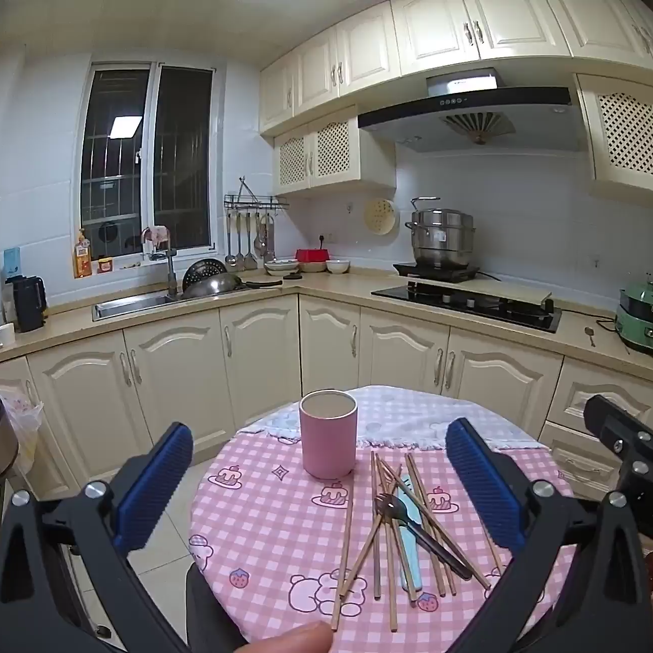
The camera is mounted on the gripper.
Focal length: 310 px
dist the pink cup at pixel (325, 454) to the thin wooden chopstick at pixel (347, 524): 10.5 cm.
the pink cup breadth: 7.6 cm.
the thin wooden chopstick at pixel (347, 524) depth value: 33.0 cm.
